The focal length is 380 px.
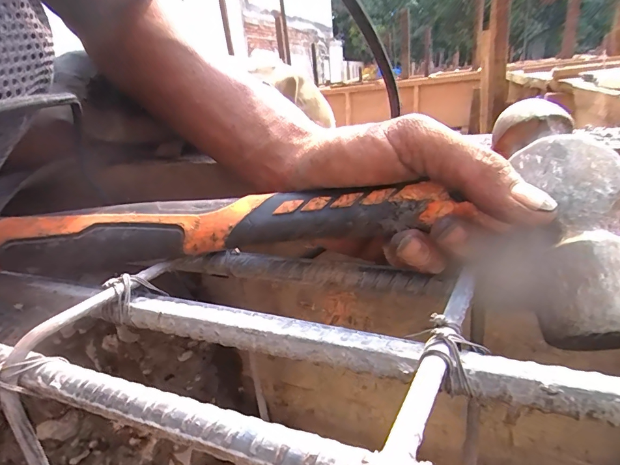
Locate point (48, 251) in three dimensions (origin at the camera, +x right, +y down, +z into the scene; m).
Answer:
(-0.153, 0.011, 0.212)

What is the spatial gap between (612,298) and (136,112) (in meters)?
0.328

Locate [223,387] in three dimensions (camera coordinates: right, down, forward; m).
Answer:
(-0.083, 0.148, 0.355)

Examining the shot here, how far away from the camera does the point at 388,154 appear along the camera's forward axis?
0.567ft

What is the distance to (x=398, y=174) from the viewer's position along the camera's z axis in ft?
0.586

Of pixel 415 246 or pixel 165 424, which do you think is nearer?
pixel 165 424

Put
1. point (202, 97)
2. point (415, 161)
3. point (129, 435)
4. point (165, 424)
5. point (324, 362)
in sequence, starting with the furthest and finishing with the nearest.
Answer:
point (129, 435) → point (202, 97) → point (415, 161) → point (324, 362) → point (165, 424)

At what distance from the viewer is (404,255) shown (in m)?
0.177

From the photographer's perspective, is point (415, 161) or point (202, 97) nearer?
point (415, 161)

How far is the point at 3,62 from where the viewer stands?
5.73 inches

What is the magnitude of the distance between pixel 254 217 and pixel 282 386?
0.219 meters

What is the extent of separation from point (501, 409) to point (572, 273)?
0.581 ft

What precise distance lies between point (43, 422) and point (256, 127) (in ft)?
1.020

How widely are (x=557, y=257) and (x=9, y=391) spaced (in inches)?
8.79

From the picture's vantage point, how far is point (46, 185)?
32.0 cm

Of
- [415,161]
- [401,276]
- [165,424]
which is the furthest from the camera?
[401,276]

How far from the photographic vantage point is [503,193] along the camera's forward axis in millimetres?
151

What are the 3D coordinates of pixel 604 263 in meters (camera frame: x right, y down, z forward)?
(0.105, 0.011, 0.142)

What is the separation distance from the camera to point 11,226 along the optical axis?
0.218 m

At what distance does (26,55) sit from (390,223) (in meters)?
0.177

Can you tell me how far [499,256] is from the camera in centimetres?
16.3

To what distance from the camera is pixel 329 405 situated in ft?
1.107

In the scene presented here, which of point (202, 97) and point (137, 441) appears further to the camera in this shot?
point (137, 441)
